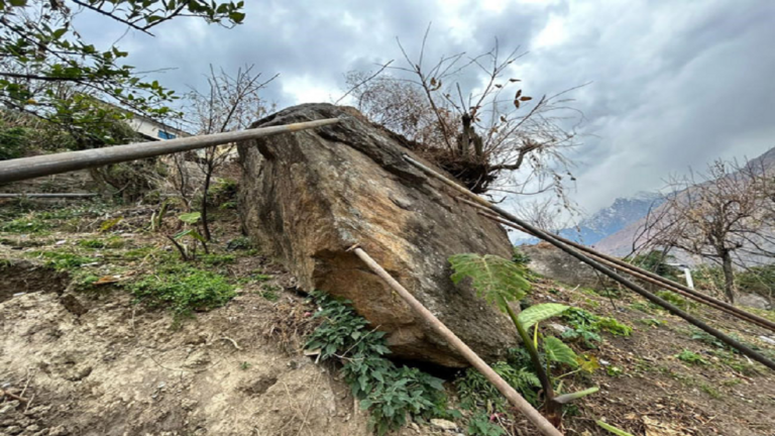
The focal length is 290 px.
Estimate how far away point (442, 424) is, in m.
1.546
